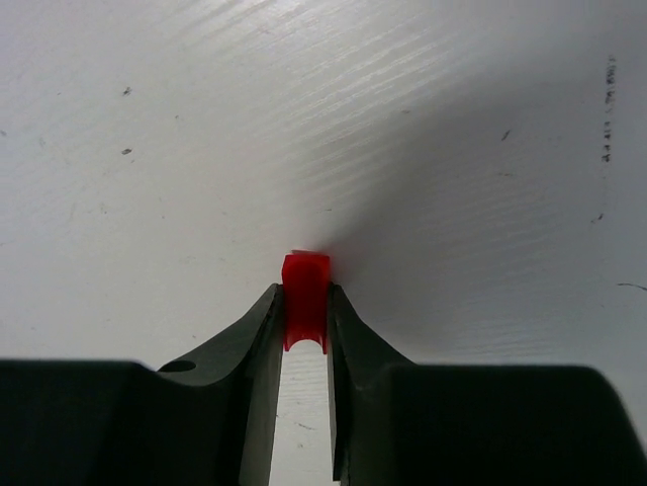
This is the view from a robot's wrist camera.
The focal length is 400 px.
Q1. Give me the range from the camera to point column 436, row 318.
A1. ~151 millimetres

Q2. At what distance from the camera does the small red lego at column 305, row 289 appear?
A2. ~142 millimetres

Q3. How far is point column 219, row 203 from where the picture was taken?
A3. ~142 millimetres

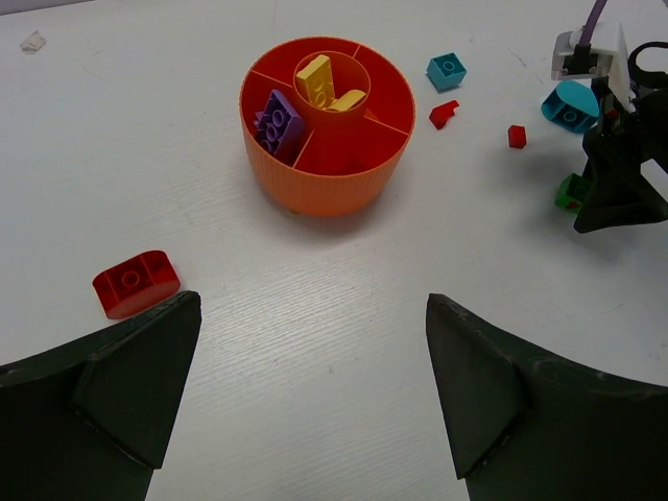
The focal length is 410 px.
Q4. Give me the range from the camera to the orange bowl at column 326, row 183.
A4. ~332 millimetres

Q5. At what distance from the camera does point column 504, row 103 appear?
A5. ~489 millimetres

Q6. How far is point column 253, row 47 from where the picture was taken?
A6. ~482 millimetres

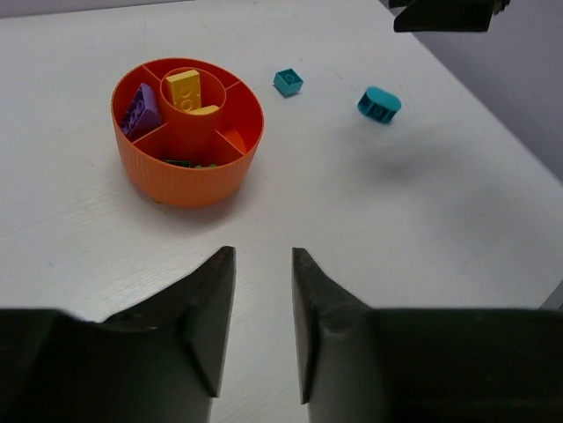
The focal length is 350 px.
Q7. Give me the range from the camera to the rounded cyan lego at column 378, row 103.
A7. ~542 millimetres

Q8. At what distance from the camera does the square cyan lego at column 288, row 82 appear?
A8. ~524 millimetres

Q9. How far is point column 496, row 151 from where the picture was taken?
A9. ~624 millimetres

